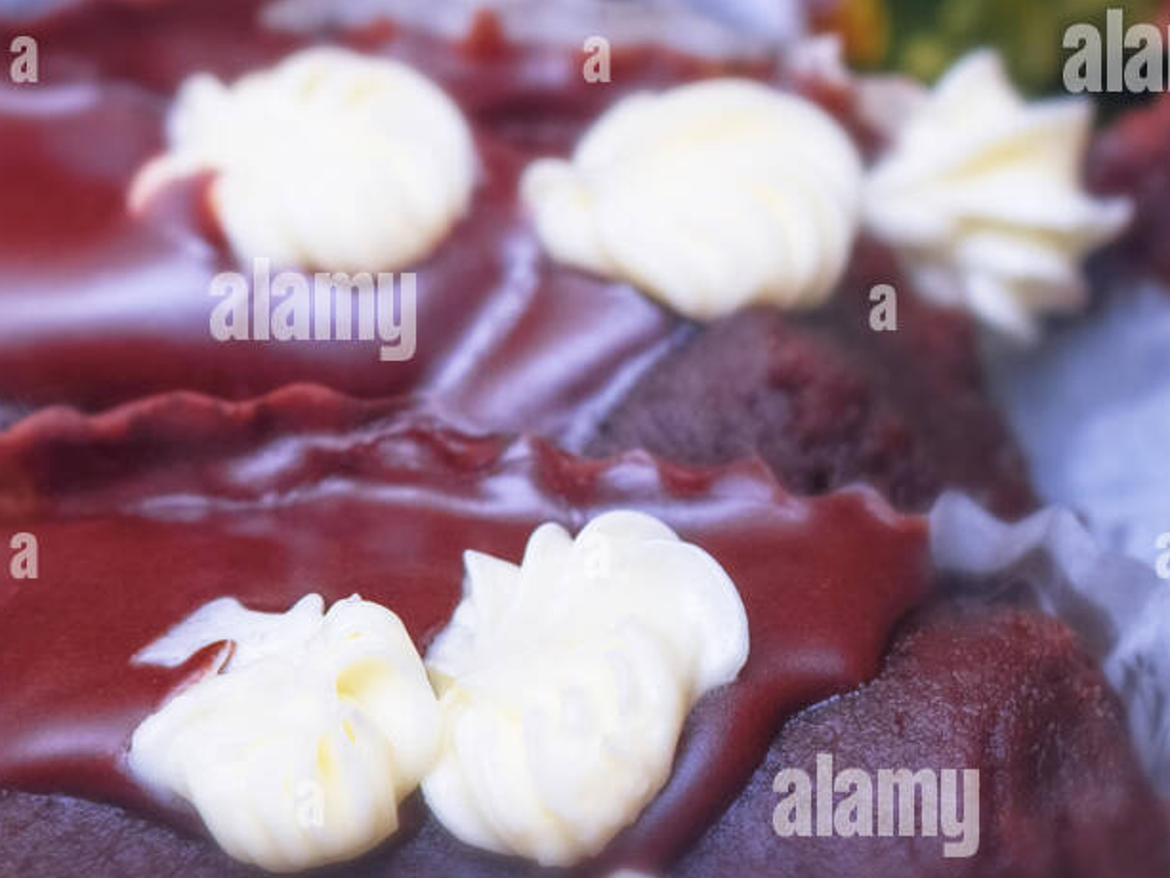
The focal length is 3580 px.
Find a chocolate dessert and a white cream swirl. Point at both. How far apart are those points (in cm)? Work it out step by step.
Chocolate dessert: pixel (147, 273), depth ≈ 17.0 cm
White cream swirl: pixel (321, 159), depth ≈ 17.0 cm
Difference in the image plane ≈ 1.0 cm
Depth difference = 17.0 - 17.0 = 0.0 cm
Straight-line distance = √(difference in the image plane² + depth difference²) = √(1.0² + 0.0²) = 1.0 cm
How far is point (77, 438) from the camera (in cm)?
16.4
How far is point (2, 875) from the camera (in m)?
0.15
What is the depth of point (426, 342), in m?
0.17
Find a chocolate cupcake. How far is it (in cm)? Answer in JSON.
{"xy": [533, 835], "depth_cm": 14.8}
